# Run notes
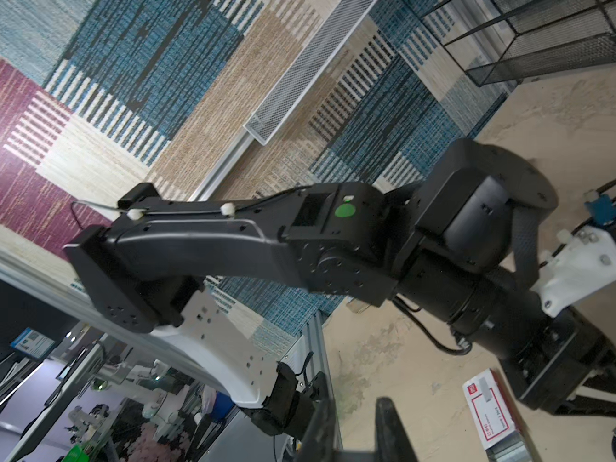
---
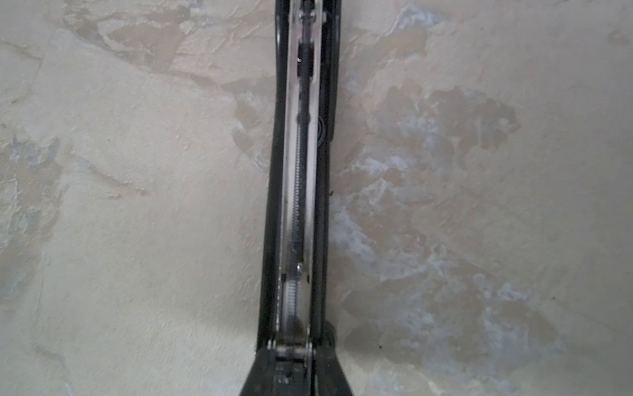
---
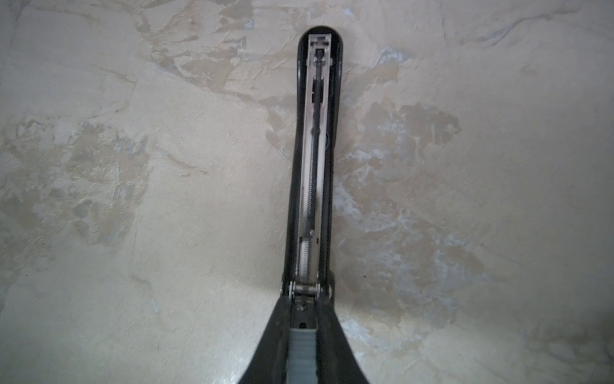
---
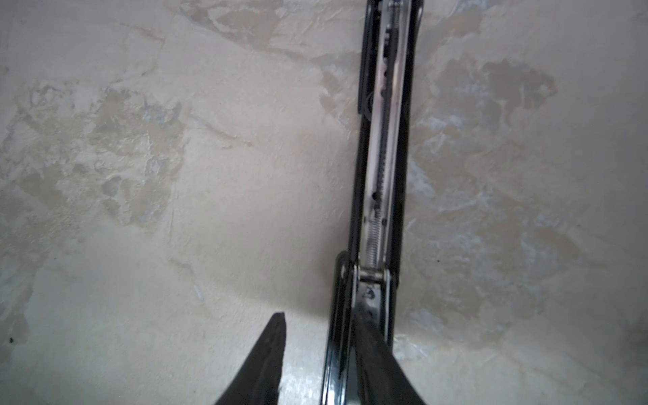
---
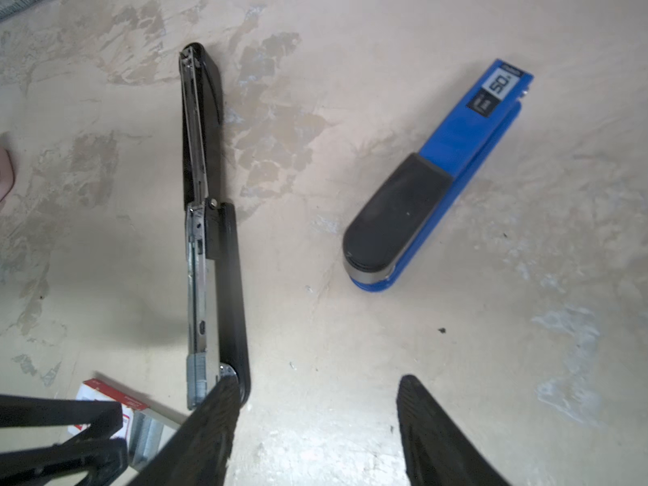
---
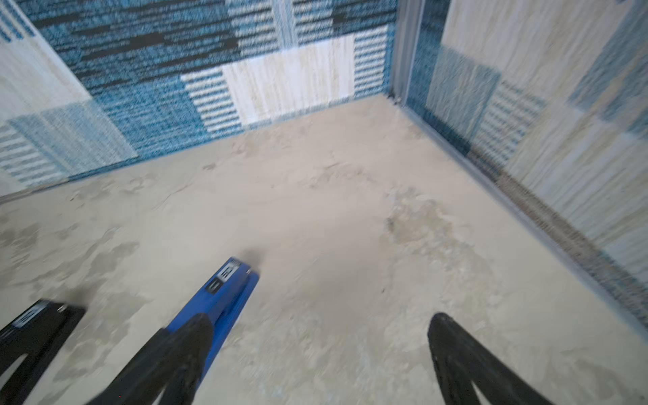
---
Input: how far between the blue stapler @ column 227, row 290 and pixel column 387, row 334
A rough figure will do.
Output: approximately 0.16 metres
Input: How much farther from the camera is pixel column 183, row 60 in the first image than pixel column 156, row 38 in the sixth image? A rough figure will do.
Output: 0.33 metres
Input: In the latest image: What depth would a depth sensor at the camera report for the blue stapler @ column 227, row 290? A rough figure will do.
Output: approximately 0.22 metres
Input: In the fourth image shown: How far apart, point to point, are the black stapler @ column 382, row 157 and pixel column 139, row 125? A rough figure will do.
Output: approximately 0.16 metres
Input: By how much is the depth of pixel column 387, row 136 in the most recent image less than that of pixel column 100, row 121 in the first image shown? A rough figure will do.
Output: 0.30 metres
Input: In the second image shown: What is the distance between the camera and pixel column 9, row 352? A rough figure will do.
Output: approximately 0.14 metres
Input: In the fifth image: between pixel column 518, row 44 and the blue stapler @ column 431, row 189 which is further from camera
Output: pixel column 518, row 44
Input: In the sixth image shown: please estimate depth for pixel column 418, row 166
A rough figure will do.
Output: approximately 0.35 metres
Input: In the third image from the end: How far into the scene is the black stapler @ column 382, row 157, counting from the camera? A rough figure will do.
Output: approximately 0.11 metres
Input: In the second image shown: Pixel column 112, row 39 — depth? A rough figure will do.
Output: approximately 0.16 metres
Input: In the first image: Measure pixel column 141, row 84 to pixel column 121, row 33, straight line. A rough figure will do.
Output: approximately 0.08 metres
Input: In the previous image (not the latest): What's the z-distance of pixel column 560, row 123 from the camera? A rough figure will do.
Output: approximately 0.18 metres
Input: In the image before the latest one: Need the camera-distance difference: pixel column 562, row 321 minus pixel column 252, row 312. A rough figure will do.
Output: approximately -0.05 metres
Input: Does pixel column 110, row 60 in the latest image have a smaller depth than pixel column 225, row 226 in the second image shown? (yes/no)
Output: no
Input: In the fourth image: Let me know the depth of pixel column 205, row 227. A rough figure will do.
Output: approximately 0.14 metres
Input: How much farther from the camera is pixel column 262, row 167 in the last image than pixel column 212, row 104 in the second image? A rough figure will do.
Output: 0.23 metres
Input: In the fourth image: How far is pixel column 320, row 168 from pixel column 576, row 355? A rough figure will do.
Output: approximately 0.15 metres
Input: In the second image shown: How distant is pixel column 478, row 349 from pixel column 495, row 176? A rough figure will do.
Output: approximately 0.07 metres
